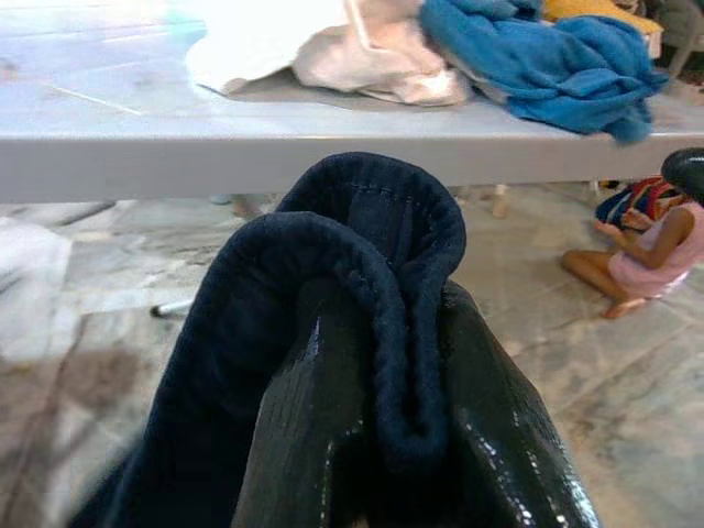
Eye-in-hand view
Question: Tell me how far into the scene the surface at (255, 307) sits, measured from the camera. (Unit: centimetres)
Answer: about 9.2 centimetres

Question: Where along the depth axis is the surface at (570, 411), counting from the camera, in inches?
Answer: about 39.3 inches

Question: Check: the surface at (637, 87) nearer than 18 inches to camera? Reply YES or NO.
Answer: YES

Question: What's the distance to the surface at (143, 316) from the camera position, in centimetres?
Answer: about 111.8 centimetres

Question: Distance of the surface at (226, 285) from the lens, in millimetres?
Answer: about 92 millimetres

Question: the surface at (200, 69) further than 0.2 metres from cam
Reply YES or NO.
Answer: YES

